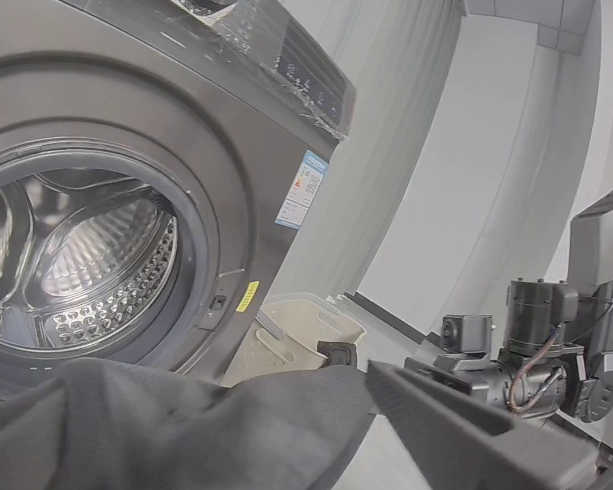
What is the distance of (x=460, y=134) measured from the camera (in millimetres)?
2301

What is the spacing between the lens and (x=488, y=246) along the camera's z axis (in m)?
2.274

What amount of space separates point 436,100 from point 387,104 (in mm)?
962

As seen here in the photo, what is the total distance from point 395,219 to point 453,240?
19.11 inches

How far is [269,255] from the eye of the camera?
0.438 m

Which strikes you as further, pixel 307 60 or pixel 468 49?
pixel 468 49

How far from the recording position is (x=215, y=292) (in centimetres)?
39.5

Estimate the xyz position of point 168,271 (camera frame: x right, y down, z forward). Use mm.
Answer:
(-192, 41, 389)

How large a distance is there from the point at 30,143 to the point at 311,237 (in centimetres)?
151.1

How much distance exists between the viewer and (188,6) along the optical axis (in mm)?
182

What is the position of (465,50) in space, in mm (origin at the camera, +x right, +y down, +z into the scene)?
(1525, -1659, 2275)

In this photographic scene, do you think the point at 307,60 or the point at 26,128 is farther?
the point at 307,60

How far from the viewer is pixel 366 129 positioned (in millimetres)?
1589

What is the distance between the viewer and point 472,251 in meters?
2.270

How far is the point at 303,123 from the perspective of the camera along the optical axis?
1.194 feet

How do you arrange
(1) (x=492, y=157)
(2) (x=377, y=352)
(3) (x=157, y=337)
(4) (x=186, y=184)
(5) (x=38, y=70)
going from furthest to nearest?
1. (1) (x=492, y=157)
2. (2) (x=377, y=352)
3. (3) (x=157, y=337)
4. (4) (x=186, y=184)
5. (5) (x=38, y=70)

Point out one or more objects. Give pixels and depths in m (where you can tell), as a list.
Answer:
- cloth [192, 464]
- steel drum [58, 270]: 0.444 m

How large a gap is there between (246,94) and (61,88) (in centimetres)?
17.6
